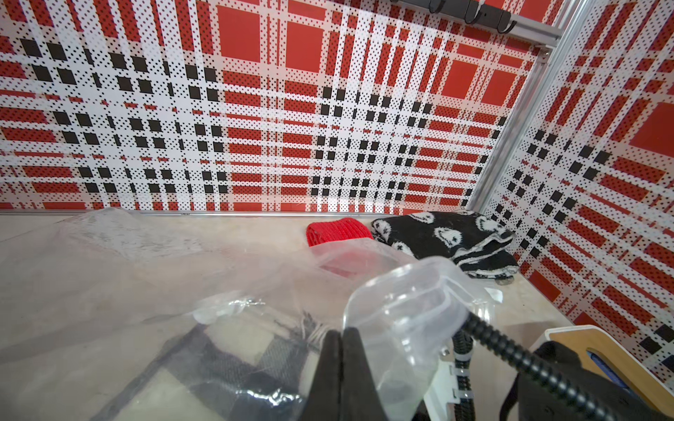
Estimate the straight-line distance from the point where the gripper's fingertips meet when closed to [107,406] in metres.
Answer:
0.329

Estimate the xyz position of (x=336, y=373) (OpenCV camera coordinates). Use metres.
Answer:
(-0.001, 0.047, 0.072)

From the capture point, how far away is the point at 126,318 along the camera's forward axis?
330 millimetres

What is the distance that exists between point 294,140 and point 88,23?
1.192ft

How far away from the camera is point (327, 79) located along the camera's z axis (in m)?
0.499

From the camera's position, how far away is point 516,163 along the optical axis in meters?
0.653

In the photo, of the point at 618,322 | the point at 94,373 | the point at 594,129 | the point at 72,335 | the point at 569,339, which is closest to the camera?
the point at 94,373

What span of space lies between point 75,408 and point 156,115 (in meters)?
0.433

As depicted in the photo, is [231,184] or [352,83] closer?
[352,83]

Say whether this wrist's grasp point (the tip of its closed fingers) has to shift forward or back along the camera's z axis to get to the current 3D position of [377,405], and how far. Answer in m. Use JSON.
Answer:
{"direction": "back", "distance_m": 0.033}

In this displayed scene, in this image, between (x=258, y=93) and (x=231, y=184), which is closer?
(x=258, y=93)

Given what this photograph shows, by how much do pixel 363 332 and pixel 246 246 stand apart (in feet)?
1.313

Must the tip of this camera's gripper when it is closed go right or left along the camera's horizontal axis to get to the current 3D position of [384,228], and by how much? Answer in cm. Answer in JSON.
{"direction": "right", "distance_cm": 9.8}

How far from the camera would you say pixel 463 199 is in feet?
2.465

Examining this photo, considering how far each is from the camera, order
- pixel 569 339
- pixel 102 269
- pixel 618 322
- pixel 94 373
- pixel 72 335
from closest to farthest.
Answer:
pixel 94 373
pixel 72 335
pixel 569 339
pixel 102 269
pixel 618 322

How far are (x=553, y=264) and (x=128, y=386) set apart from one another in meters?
0.808

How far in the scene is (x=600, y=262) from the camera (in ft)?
1.583

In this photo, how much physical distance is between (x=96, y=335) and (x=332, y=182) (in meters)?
0.500

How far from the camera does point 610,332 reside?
465 millimetres

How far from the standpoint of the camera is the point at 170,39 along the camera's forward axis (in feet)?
1.327

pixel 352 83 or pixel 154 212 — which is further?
pixel 154 212

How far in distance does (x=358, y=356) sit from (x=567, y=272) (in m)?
0.692

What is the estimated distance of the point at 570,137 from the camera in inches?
20.97

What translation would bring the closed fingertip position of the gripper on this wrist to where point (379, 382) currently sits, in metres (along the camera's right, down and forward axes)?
(0.025, 0.050, 0.050)

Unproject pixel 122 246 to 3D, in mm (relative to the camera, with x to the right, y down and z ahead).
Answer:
(-398, 66, 432)

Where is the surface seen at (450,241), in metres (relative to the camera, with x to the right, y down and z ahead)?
(0.240, 0.067, 0.509)

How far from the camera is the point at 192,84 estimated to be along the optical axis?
0.449m
